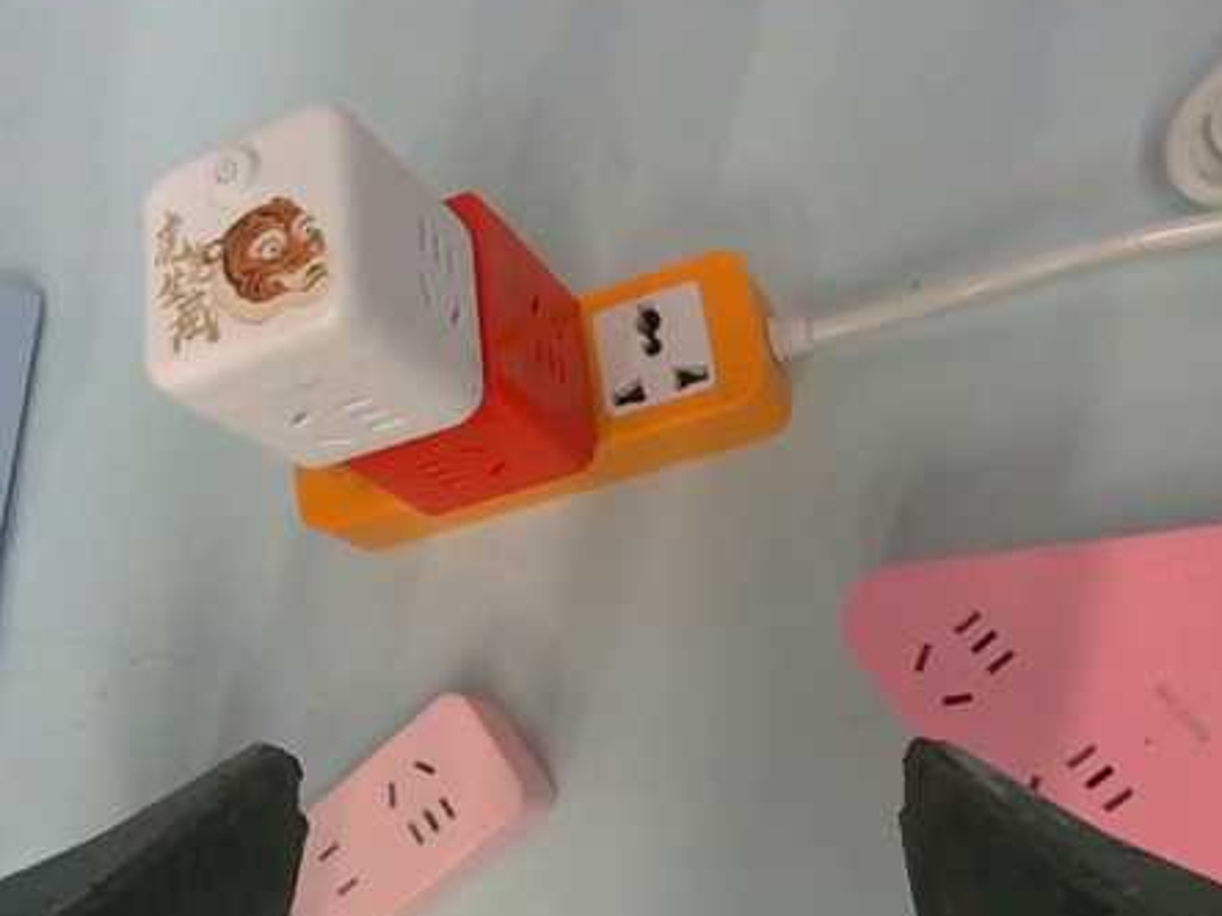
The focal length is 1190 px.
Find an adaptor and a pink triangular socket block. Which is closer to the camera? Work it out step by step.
Adaptor: pixel (313, 310), depth ≈ 23.9 cm
Pink triangular socket block: pixel (1182, 669), depth ≈ 27.0 cm
Comparison: 23.9 < 27.0
Closer to the camera: adaptor
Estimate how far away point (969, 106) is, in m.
0.35
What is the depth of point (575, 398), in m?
0.33
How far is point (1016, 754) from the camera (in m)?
0.29
